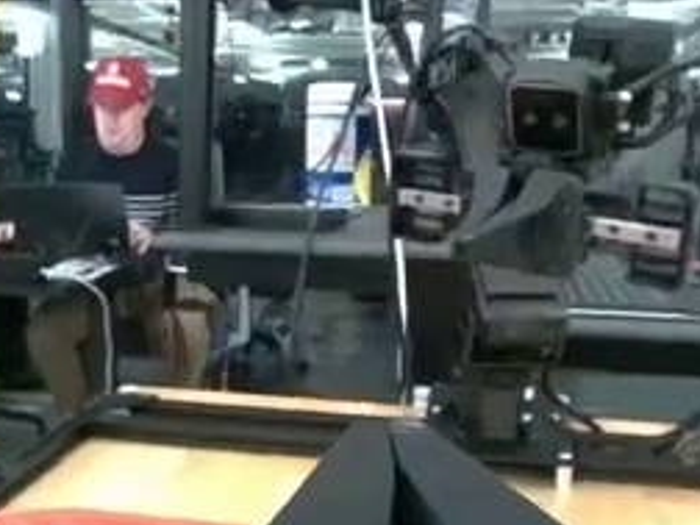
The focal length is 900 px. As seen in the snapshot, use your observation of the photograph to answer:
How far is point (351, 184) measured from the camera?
1462 mm

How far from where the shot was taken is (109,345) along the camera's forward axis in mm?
2138

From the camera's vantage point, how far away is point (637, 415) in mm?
1016

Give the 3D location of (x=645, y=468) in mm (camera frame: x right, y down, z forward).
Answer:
(237, 167, 738)

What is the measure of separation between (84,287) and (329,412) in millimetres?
1253

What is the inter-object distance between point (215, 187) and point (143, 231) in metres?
1.207

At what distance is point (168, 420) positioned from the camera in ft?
2.672

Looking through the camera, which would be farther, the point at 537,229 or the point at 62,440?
the point at 62,440

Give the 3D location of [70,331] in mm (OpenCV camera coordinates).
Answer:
(-888, 221, 2781)

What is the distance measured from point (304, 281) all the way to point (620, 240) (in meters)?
0.633

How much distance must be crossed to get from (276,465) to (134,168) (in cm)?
196.5

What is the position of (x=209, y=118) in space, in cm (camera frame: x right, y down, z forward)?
(-18.8, -19.0, 118.7)

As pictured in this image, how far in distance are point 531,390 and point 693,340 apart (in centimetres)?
34.7

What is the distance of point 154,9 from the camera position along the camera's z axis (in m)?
3.578

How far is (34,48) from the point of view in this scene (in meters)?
3.547

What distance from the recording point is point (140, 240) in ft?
7.667

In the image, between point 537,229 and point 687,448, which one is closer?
point 537,229

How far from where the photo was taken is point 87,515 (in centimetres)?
57.8

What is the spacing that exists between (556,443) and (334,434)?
0.190 metres

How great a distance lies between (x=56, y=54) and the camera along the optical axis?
3544 mm
